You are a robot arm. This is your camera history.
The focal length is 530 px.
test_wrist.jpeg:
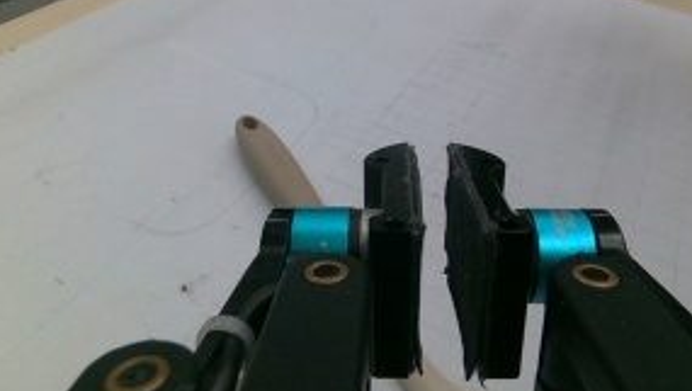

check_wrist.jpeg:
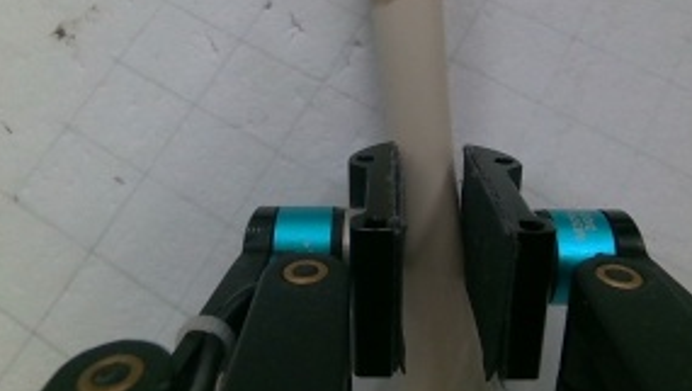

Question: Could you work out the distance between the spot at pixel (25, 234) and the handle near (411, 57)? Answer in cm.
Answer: 9.4 cm

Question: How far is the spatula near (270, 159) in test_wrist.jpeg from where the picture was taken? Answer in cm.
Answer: 29.8 cm

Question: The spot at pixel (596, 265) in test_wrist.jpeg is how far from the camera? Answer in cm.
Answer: 6.5 cm

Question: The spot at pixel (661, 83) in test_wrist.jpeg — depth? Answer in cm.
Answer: 39.8 cm

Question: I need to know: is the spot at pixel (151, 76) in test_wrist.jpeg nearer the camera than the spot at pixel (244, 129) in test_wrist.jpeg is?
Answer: no

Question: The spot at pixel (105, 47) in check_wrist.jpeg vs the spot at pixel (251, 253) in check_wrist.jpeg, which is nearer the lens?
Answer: the spot at pixel (251, 253) in check_wrist.jpeg

